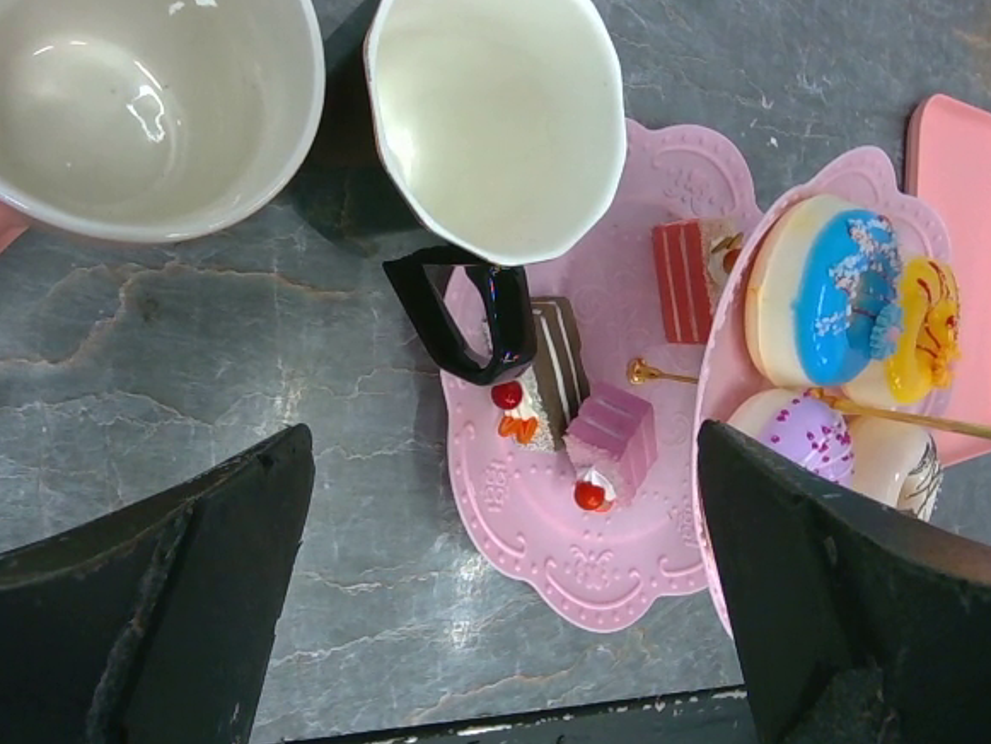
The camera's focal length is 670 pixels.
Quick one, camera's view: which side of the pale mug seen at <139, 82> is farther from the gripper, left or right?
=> left
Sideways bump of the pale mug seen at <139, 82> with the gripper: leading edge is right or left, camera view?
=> left
